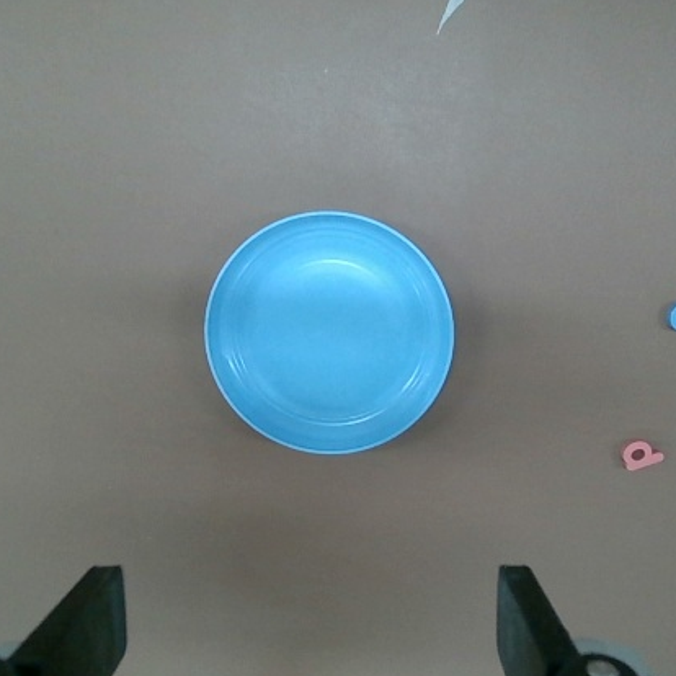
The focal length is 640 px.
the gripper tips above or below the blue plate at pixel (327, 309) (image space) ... below
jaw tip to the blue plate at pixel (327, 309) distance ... 14 in
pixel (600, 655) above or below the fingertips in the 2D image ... below
